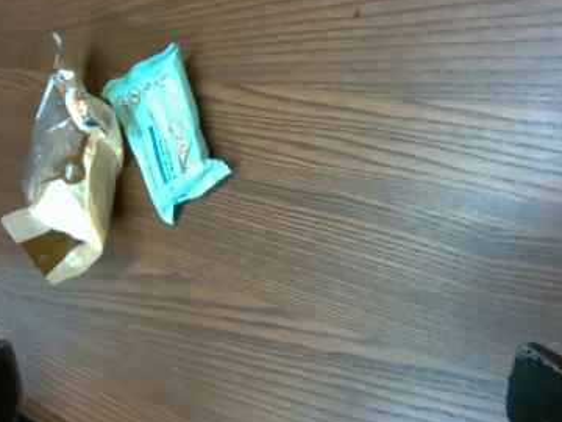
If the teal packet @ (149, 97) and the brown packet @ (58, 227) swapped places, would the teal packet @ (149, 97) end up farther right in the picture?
No.
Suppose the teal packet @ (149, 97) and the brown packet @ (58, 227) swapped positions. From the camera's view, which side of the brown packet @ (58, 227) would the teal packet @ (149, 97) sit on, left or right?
Left.
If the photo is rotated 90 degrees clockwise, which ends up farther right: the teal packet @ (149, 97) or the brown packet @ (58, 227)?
The teal packet.
